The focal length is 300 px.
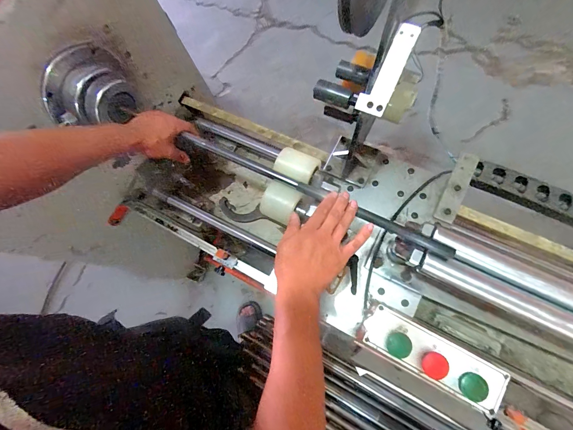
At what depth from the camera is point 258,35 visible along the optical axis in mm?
1711

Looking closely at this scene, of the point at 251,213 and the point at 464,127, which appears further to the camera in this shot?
the point at 464,127

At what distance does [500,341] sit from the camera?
62.6 cm

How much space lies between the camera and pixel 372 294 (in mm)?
605

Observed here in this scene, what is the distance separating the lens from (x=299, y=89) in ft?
5.550

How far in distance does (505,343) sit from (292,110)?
1.444 meters

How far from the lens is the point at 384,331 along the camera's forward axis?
50.5 centimetres

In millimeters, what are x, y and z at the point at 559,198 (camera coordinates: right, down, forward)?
(582, -36, 630)

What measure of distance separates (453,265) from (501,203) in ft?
3.425

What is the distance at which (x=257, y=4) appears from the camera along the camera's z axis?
5.670 ft

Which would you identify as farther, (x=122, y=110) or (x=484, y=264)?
(x=122, y=110)

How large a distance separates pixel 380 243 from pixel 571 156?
1605mm

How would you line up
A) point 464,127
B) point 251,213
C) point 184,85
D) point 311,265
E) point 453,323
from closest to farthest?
point 311,265
point 453,323
point 251,213
point 184,85
point 464,127

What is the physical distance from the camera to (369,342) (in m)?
0.502

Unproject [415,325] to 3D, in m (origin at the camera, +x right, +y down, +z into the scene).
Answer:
(0.219, 0.188, 0.504)

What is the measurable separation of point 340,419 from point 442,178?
52.4 cm

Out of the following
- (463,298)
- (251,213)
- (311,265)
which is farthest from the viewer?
(251,213)

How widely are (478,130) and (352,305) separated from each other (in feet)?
4.499

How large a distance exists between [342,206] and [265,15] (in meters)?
1.724

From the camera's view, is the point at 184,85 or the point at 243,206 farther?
the point at 184,85

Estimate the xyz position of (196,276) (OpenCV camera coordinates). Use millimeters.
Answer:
(-401, 274, 1323)

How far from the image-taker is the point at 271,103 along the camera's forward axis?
1.716m

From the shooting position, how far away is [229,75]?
1719mm
